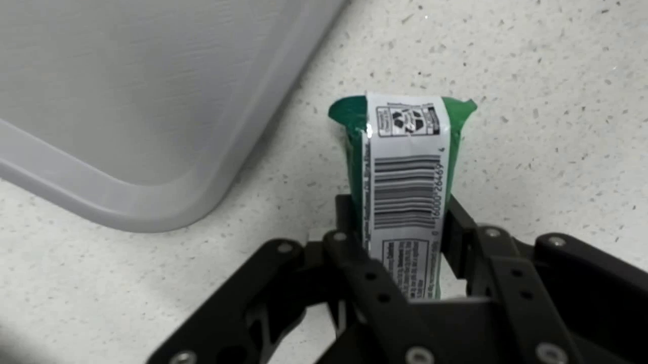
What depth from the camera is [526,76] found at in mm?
163

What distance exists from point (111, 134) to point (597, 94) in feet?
0.756

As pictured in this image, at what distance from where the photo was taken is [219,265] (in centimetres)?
22.6

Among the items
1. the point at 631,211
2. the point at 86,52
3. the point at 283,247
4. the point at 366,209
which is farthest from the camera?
the point at 631,211

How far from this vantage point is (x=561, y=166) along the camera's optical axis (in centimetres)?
18.2

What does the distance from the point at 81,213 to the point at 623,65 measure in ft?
0.882

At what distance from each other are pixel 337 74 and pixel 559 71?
0.096 metres

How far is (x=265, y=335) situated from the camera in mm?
105

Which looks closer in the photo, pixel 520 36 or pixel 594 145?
pixel 520 36

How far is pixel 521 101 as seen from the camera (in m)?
0.168

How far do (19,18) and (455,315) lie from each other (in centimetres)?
20.7

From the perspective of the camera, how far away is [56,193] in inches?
7.52

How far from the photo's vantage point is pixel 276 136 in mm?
183

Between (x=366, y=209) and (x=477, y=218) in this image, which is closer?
(x=366, y=209)

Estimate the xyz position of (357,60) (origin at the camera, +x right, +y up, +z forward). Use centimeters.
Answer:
(1.3, 5.2, 16.4)

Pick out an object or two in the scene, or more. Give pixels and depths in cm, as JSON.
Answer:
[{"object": "printed box", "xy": [408, 120], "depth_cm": 13.2}, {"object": "grey round-cornered plastic tray", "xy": [141, 100], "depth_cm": 17.6}, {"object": "white label", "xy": [404, 144], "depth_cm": 13.2}, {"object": "glossy green-and-white oblong packet", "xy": [408, 167], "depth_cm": 13.6}, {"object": "green packet", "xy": [404, 204], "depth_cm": 14.3}]

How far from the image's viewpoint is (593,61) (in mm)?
158

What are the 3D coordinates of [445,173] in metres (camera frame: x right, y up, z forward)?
(0.044, 0.002, 0.138)
